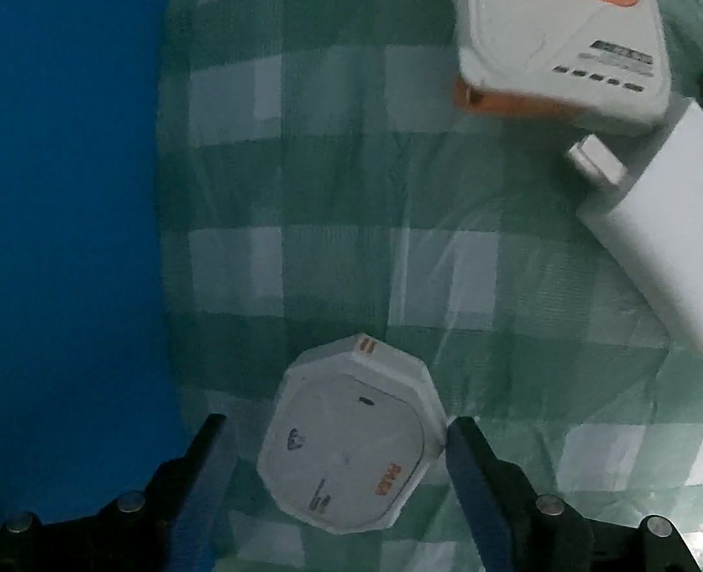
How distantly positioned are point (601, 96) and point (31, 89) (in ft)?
0.496

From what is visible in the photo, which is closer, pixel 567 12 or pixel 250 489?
pixel 567 12

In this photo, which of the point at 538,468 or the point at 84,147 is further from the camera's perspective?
the point at 538,468

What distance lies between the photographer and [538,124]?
11.2 centimetres

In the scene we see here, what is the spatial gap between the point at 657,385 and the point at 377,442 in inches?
4.20

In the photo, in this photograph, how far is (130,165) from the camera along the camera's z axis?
0.125 m

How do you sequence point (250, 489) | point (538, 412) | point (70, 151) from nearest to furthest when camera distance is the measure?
point (70, 151) < point (538, 412) < point (250, 489)

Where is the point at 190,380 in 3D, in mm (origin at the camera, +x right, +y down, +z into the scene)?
(-64, 37, 153)

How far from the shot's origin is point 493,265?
0.123m

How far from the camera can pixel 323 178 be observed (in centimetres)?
12.8

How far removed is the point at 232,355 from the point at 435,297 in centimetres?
7.6

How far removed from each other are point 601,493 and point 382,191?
0.479 ft

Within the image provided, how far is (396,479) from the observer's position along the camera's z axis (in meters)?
0.114

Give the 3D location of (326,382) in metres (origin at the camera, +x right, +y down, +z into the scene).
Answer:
(-0.007, 0.027, 0.113)

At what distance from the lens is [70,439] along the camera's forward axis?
3.90 inches

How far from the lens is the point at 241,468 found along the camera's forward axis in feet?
0.523

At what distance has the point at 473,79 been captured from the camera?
8.7 cm

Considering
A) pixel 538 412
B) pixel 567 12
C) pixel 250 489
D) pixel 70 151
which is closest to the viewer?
pixel 567 12

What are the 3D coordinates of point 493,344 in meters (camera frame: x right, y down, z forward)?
(0.047, 0.018, 0.128)

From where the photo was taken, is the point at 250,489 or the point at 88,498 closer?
the point at 88,498

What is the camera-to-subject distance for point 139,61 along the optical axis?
11.9cm

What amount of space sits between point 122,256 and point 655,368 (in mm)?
192

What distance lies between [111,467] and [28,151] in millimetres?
107
